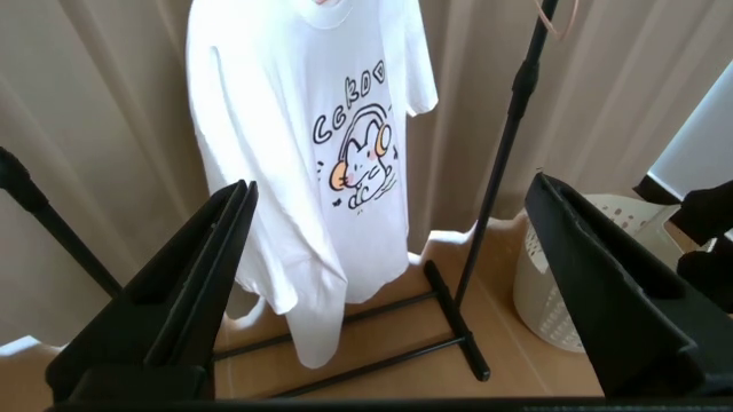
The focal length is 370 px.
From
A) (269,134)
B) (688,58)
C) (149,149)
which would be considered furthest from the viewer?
(688,58)

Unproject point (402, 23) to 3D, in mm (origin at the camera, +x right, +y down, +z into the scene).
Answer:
(61, -297, 602)

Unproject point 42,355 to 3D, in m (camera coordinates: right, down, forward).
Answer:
(-0.966, 0.447, 1.111)

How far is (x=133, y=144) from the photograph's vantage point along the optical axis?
0.707 metres

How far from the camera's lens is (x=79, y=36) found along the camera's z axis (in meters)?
0.558

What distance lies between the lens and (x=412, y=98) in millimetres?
714

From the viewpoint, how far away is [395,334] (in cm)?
115.9

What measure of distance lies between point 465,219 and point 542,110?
17.27 inches

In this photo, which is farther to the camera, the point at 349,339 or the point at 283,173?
the point at 349,339

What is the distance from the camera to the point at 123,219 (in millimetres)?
820

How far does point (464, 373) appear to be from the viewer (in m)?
1.075

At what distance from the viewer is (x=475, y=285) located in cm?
127.9

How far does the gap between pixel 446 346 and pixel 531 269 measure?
13.67 inches

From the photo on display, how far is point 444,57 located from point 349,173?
0.367 m

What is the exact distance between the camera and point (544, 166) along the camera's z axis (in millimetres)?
1223

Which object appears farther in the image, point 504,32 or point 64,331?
point 64,331

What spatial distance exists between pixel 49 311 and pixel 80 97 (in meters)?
0.703

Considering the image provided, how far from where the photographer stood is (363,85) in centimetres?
53.8

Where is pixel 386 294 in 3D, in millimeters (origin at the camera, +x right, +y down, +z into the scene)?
(74, 294, 1253)

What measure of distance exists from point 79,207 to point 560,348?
1306 millimetres

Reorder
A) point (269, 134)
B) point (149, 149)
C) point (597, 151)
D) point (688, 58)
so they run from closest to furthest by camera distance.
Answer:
1. point (269, 134)
2. point (149, 149)
3. point (688, 58)
4. point (597, 151)

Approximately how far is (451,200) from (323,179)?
0.741m
